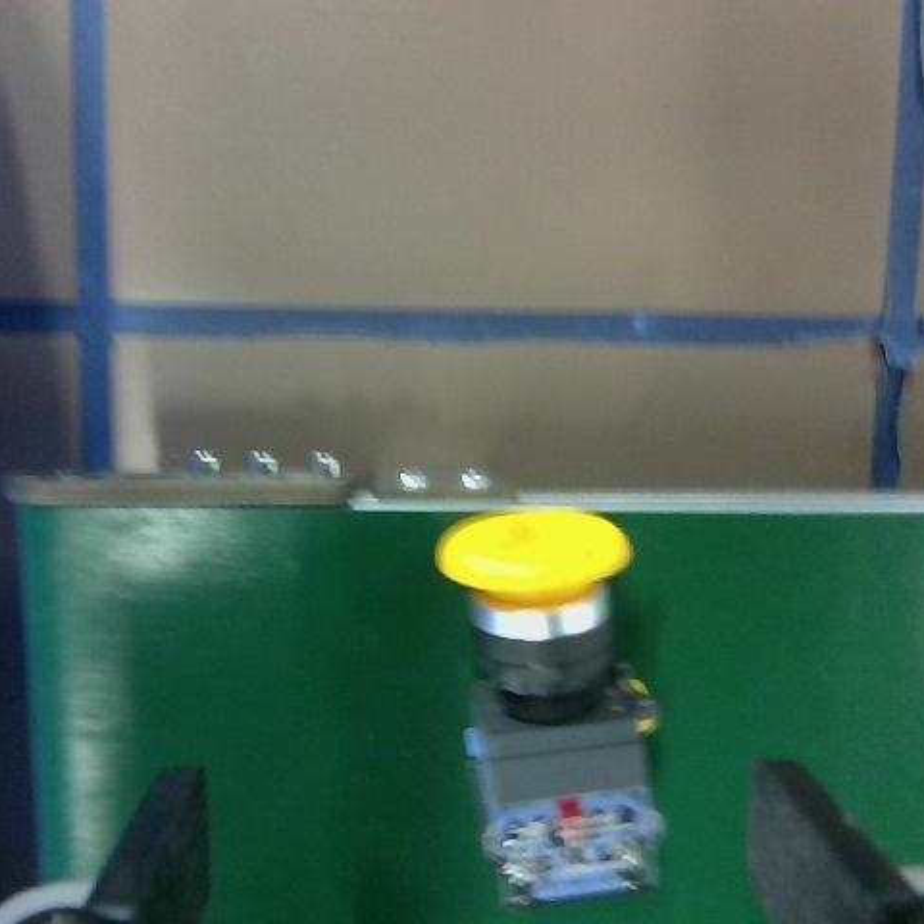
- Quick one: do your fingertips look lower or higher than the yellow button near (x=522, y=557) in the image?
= lower
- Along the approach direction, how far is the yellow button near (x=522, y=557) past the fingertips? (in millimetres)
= 41
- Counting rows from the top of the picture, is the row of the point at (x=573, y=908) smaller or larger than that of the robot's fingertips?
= larger
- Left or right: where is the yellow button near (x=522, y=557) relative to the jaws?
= right
